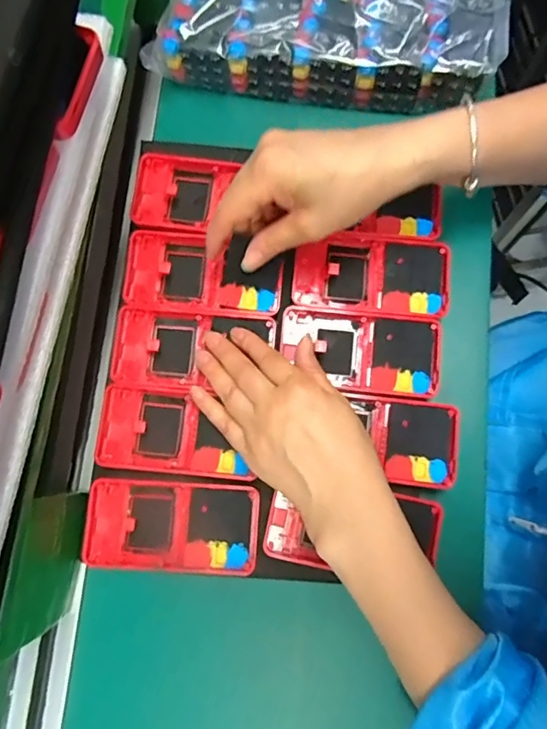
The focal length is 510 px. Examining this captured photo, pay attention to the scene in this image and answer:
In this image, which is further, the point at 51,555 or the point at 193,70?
the point at 193,70

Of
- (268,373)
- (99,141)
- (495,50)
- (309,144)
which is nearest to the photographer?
(99,141)

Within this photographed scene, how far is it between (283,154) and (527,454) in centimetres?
30.3

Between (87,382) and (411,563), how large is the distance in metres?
0.297

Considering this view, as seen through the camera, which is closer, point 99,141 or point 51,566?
point 99,141

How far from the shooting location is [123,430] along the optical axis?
15.55 inches

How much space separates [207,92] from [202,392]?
0.905 feet

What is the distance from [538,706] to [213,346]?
0.314m

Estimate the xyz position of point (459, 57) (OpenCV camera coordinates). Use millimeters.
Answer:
(150, -247, 407)

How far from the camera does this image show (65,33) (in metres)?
0.264

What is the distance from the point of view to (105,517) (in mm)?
376

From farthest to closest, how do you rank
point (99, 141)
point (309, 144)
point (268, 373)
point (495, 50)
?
point (495, 50), point (268, 373), point (309, 144), point (99, 141)

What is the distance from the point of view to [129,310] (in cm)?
39.7

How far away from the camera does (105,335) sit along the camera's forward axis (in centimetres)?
45.7

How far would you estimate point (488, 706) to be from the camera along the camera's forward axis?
0.921 feet

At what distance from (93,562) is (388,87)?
1.444ft

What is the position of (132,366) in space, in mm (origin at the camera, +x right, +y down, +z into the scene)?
(-109, 2, 397)

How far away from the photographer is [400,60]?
15.98 inches

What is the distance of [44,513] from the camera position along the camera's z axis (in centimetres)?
33.5

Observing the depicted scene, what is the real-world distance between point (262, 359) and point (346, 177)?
13.6 centimetres

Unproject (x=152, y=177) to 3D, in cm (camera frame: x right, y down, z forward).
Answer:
(-10.0, -15.5, 42.6)

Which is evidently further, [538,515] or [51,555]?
[538,515]

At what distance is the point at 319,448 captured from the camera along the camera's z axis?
323 millimetres
